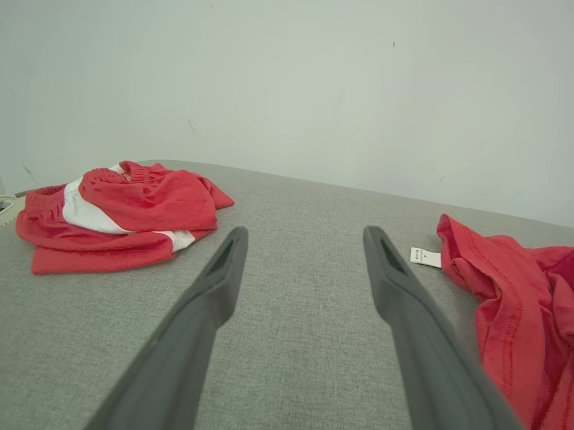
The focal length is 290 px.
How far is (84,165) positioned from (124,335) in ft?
2.060

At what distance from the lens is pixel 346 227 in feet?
1.101

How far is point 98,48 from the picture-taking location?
571 mm

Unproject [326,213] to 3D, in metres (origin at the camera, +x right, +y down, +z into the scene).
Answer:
(0.048, -0.002, 0.360)

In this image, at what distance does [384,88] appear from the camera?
54.6cm

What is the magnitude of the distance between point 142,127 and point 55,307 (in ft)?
1.656

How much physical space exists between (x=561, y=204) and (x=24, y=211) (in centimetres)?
91.2

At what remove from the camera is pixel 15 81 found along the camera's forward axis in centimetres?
61.8

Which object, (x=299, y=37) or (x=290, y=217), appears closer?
(x=290, y=217)

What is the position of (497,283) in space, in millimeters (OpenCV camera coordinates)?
(163, 53, 218)

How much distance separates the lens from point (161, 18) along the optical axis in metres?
0.537

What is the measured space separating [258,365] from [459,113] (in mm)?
585

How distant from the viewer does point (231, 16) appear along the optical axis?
0.523m

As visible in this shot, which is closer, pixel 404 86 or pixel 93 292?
pixel 93 292

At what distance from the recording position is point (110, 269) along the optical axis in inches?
9.59

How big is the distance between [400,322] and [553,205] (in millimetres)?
773

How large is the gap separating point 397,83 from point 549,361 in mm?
496

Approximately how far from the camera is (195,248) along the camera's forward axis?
280 millimetres

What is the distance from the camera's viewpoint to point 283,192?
15.98 inches

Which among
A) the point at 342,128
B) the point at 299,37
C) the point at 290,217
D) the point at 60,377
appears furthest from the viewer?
the point at 342,128

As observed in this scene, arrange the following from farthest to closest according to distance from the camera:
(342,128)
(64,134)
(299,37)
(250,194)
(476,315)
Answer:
1. (64,134)
2. (342,128)
3. (299,37)
4. (250,194)
5. (476,315)

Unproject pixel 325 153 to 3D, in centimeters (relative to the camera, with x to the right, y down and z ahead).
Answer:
(8.0, -13.0, 61.3)
